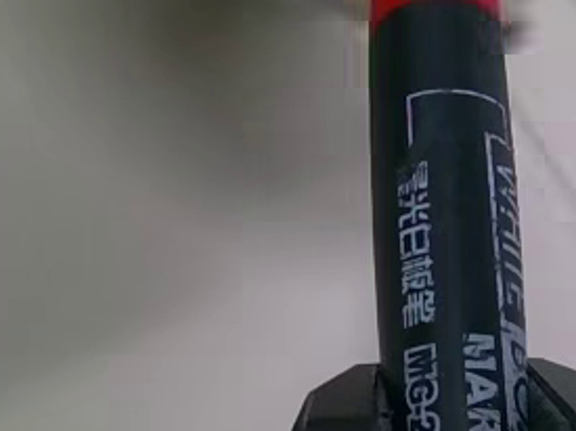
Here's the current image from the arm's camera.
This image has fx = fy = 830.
the spot at (x=415, y=42) depth: 4.0 in
camera range to the spot at (x=424, y=149): 3.8 in
camera depth of the spot at (x=486, y=178): 3.7 in
the spot at (x=449, y=170) distance to camera: 3.7 in
measured depth of the spot at (x=505, y=310): 3.4 in
the spot at (x=417, y=289) depth (from camera): 3.5 in
camera range to the spot at (x=455, y=375): 3.2 in
